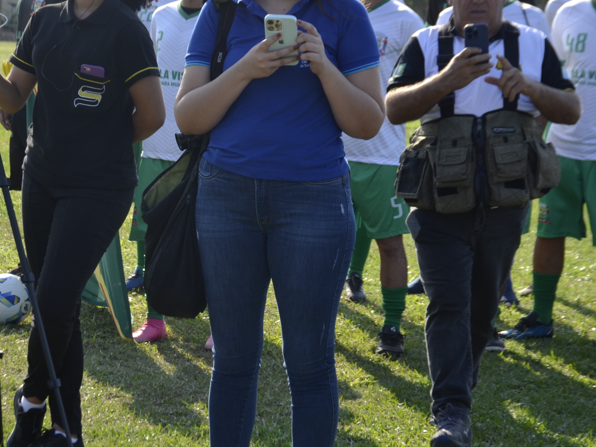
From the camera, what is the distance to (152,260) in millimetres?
3123

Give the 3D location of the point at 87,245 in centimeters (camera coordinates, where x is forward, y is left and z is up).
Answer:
(353, 83, -9)

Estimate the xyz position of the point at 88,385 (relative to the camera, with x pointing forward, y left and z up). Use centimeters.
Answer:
(470, 110, -85)

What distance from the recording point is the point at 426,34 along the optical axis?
164 inches

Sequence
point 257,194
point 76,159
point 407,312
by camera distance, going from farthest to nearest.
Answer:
1. point 407,312
2. point 76,159
3. point 257,194

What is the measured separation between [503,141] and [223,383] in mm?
1683

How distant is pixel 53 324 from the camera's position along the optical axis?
3537 millimetres

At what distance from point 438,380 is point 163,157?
8.45 ft

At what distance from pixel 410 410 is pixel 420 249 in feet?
3.42

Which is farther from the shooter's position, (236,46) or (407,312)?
(407,312)

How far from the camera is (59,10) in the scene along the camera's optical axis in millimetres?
3649

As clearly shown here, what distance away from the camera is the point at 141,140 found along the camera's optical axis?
12.2 ft

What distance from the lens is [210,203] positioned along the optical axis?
2998 millimetres

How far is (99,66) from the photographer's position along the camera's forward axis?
348 centimetres

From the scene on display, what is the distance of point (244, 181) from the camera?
294 centimetres

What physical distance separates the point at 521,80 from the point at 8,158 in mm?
6214

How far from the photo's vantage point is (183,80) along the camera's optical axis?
119 inches

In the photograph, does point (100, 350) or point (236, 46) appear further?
point (100, 350)

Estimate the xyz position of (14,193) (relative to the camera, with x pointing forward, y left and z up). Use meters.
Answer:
(8.91, 2.86, 0.31)

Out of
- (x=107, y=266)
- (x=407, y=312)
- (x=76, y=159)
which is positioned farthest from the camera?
(x=407, y=312)

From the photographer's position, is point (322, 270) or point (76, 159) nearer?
point (322, 270)

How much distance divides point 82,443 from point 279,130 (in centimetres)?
171

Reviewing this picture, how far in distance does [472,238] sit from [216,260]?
1.51 m
